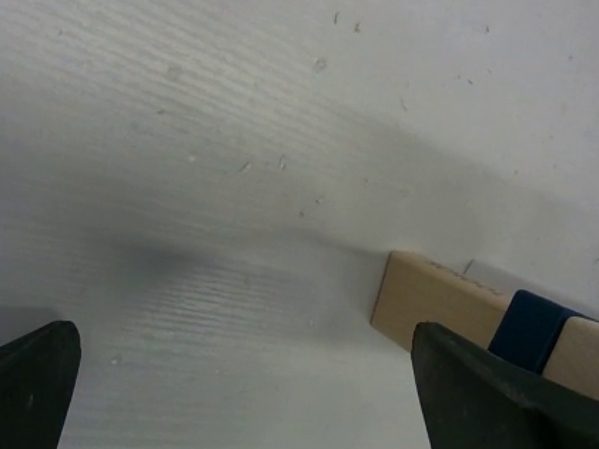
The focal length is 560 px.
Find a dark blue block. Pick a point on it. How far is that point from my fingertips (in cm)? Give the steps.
Where the fingertips would meet: pixel (239, 361), depth ≈ 14.8 cm
Dark blue block: pixel (525, 337), depth ≈ 15.6 cm
Ahead = object depth - fingertip depth = 15.6 - 14.8 = 0.8 cm
Right of the fingertips ≈ 8.0 cm
Down from the fingertips ≈ -0.5 cm
Distance = √(ahead² + right² + down²) = √(0.8² + 8.0² + (-0.5)²) = 8.1 cm
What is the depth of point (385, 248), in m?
0.21
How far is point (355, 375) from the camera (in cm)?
22.1
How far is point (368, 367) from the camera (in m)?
0.22
